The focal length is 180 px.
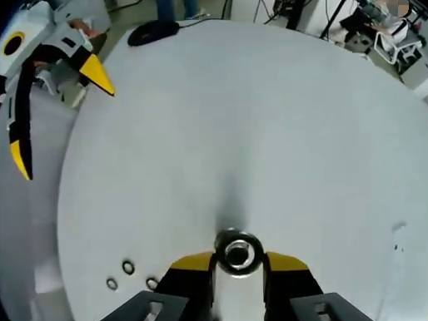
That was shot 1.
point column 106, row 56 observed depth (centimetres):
29.9
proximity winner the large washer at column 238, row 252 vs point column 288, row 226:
large washer at column 238, row 252
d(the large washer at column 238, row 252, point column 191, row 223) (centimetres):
8.8
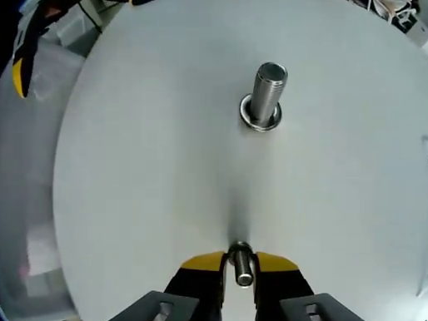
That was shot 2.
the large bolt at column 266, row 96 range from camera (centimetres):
10.8
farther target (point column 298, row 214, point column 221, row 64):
point column 221, row 64
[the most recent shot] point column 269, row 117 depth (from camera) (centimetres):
13.7
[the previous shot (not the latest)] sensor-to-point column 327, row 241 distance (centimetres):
17.8
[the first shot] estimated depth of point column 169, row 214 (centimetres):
19.5
